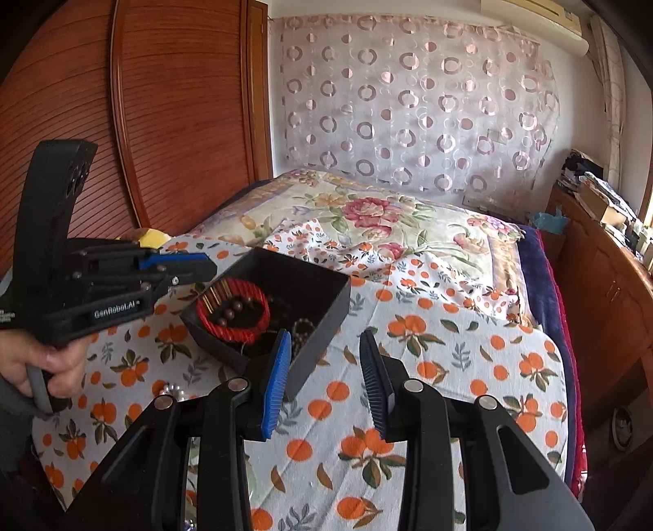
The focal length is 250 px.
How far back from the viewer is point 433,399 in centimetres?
6.7

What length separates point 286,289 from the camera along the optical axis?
29.6 centimetres

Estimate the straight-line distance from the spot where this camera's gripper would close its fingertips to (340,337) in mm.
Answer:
139

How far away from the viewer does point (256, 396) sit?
7.5 cm

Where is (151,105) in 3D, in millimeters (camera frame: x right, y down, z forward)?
(-639, -624, 592)

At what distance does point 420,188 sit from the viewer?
1.870 meters

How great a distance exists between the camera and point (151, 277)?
0.401ft

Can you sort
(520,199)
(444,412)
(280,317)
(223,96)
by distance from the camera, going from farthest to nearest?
(520,199) > (223,96) > (280,317) > (444,412)

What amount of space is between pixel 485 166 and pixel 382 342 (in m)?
1.929

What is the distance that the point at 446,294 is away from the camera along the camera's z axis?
546 millimetres

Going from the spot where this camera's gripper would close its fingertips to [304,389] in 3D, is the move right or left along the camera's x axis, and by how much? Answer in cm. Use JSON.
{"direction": "left", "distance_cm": 2.1}

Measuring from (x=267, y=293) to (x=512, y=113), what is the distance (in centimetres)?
203.9

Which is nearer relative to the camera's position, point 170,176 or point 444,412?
point 444,412

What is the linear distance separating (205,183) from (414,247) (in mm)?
946

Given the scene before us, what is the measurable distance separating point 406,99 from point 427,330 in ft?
6.200

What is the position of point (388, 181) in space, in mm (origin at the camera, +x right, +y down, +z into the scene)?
(522, -783, 1946)

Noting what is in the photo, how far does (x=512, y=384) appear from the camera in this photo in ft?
0.651

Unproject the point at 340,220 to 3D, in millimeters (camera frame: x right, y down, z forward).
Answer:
(65, -233, 1041)

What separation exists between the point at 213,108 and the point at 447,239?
118.0 cm

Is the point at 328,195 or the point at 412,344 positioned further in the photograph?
the point at 328,195

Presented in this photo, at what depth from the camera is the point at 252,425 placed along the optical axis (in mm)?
63

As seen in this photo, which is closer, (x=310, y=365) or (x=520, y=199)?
(x=310, y=365)

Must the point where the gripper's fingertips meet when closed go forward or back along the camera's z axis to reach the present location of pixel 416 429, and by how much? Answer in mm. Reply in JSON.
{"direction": "back", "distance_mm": 70}

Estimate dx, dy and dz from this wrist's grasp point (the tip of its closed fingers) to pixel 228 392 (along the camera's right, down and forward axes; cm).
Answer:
(-3.3, 0.2, -5.8)

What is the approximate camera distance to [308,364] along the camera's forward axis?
0.214 meters

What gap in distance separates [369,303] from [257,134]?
131.1 centimetres

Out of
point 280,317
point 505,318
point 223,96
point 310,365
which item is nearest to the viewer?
point 310,365
